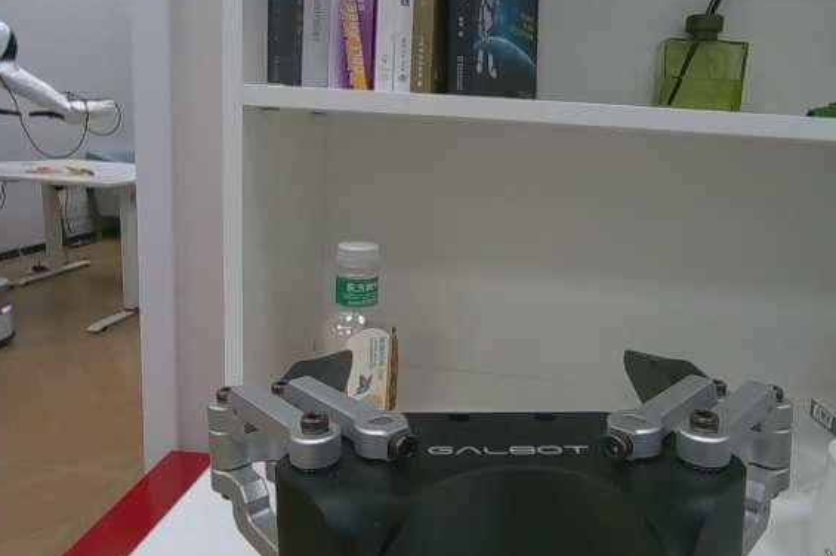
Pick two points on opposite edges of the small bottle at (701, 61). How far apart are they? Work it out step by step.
Physical span ~ 8.9 cm
Endpoints: (658, 58), (744, 65)
Apparent span = sqrt((744 - 658)**2 + (65 - 58)**2) = 86 px
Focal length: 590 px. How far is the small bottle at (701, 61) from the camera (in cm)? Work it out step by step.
Distance = focal length * physical span / apparent span = 590 * 8.9 / 86 = 61.1 cm
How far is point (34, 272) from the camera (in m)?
3.604
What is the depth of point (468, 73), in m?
0.514
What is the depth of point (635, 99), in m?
0.675
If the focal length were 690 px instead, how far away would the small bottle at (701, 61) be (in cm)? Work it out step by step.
Distance = focal length * physical span / apparent span = 690 * 8.9 / 86 = 71.4 cm
